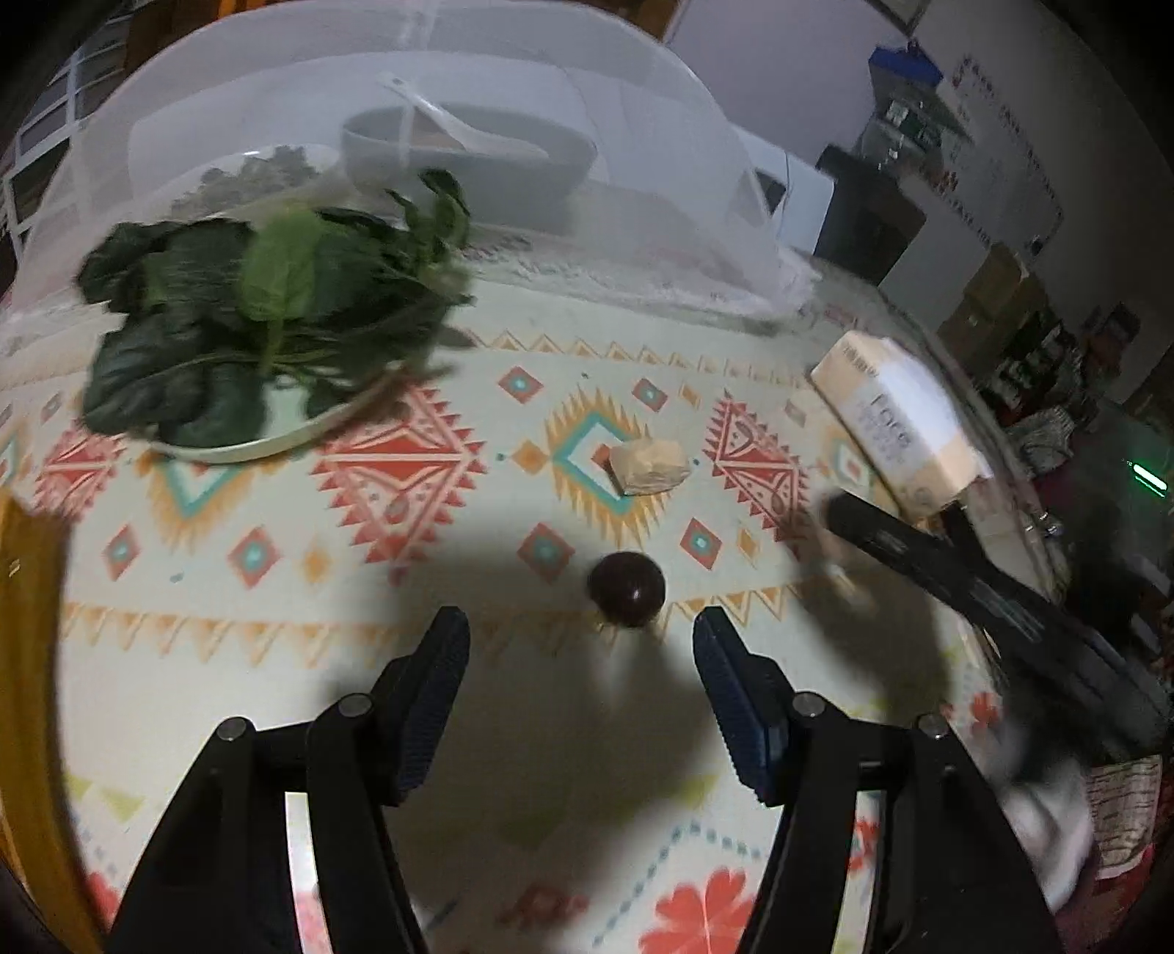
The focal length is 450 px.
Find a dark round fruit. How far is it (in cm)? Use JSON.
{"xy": [626, 588], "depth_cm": 15.3}
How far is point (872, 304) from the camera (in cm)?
52.6
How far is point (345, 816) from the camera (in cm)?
4.6
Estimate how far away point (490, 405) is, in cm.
20.1
